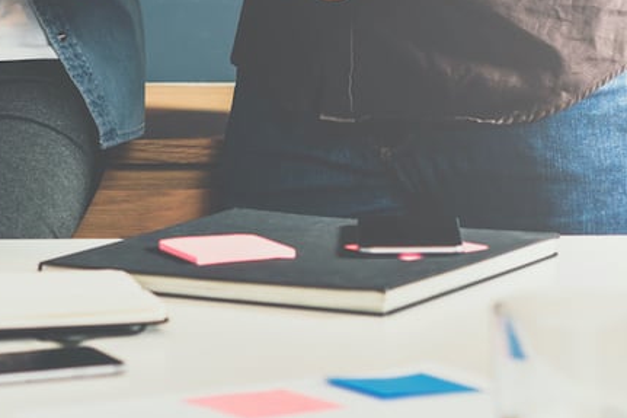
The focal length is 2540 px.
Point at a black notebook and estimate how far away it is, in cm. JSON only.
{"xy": [310, 264], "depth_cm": 163.5}
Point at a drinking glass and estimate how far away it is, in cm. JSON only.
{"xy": [576, 409], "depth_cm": 117.7}
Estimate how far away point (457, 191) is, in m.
2.155
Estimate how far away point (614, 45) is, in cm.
211.2
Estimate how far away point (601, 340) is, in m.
1.174
